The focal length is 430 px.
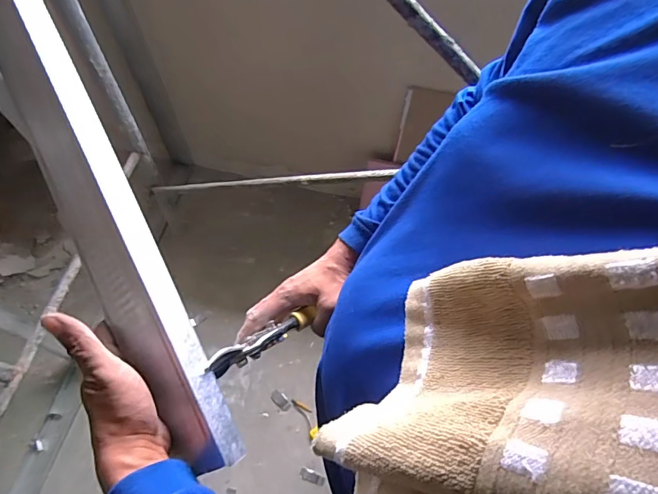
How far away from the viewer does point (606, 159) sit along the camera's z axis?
0.190 meters

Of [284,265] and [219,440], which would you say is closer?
[219,440]

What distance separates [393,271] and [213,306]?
119.0 centimetres

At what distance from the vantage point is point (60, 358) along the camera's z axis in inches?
51.20

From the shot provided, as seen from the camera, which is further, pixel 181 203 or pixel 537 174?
pixel 181 203

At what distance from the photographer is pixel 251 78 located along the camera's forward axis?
4.438ft

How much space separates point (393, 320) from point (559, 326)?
13.0 cm

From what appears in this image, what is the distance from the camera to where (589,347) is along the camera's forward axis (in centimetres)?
16.4

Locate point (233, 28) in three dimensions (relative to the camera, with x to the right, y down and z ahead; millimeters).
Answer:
(-262, -600, 1183)

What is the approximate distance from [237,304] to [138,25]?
0.877 m

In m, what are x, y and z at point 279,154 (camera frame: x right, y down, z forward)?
(-0.185, -0.342, 1.590)

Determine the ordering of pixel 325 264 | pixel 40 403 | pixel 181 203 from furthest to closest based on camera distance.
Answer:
pixel 181 203
pixel 40 403
pixel 325 264

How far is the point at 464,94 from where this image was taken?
18.53 inches

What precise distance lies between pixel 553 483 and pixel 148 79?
1516 millimetres

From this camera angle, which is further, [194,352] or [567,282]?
[194,352]

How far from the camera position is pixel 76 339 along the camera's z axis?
12.90 inches

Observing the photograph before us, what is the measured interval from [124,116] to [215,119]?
0.518 m

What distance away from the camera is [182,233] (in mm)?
1499

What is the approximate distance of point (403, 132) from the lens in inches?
48.94

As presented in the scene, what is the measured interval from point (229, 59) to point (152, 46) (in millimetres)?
226

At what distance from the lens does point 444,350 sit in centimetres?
22.2

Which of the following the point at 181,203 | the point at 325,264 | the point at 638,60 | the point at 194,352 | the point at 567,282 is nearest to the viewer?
the point at 567,282

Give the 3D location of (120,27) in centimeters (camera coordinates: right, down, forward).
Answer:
(-58.1, -60.9, 119.7)
